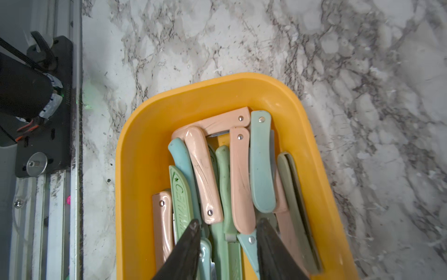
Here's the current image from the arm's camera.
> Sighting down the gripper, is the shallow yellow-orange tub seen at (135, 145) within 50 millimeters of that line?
no
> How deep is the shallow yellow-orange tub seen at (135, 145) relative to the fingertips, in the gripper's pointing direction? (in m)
0.067
